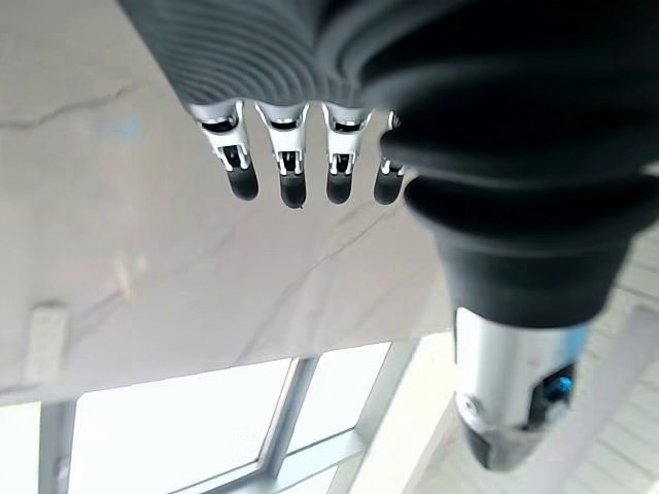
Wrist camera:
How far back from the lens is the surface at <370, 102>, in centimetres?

Estimated at 7.2 cm.

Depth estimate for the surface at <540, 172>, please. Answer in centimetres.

It's roughly 5.5 cm from the lens.

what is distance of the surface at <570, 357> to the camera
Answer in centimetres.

The camera is 8.3 cm from the surface at <570, 357>.

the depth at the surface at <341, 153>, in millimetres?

The camera is 151 mm from the surface at <341, 153>.

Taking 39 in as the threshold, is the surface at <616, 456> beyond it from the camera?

yes

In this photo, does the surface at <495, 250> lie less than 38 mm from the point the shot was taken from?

no

